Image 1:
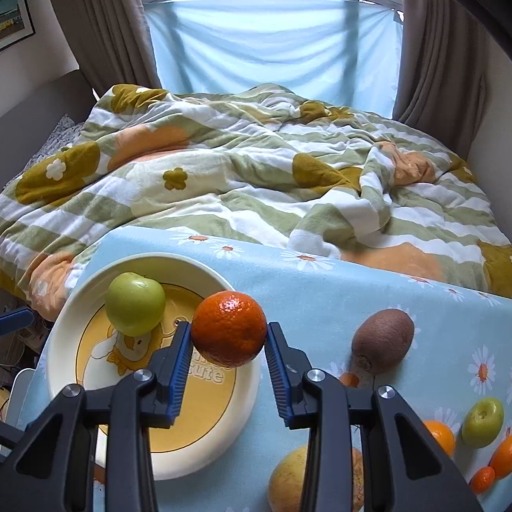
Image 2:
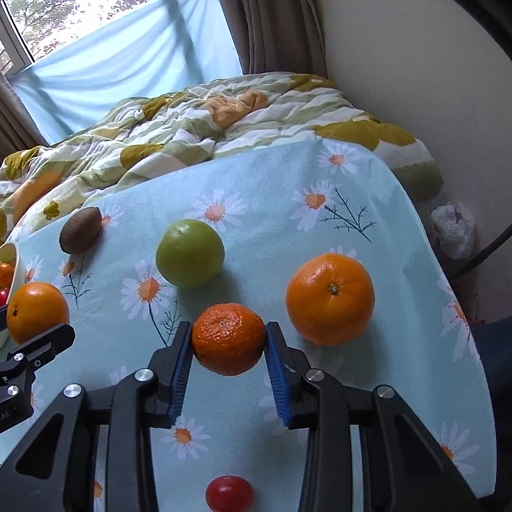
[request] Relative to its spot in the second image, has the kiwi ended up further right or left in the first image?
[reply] Right.
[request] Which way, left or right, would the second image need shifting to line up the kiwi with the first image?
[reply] Right.
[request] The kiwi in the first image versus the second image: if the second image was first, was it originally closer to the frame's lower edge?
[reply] No.
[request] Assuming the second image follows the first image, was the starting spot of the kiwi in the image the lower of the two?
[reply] Yes.
